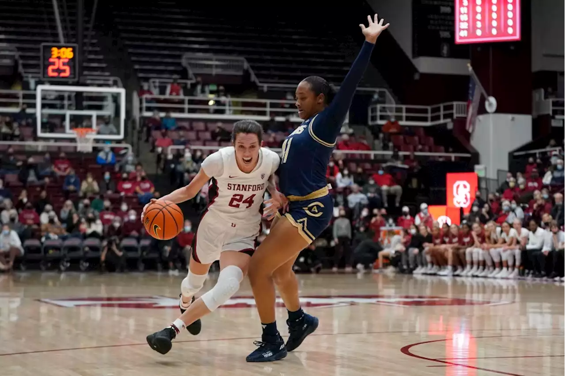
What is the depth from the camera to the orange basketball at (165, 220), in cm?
587.9
